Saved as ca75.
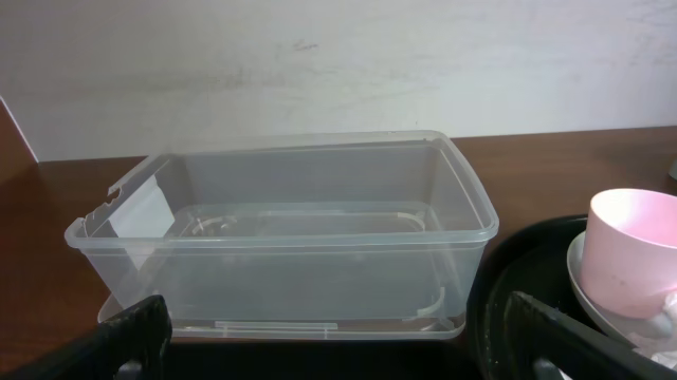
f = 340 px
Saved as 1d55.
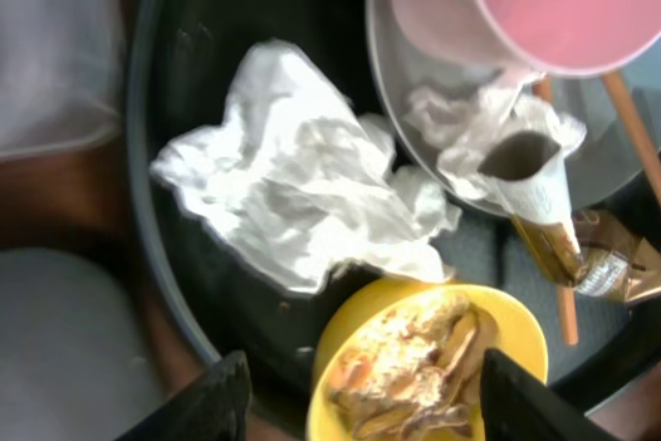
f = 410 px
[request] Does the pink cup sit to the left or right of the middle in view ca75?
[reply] right
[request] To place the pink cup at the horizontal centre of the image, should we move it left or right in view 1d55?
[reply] left
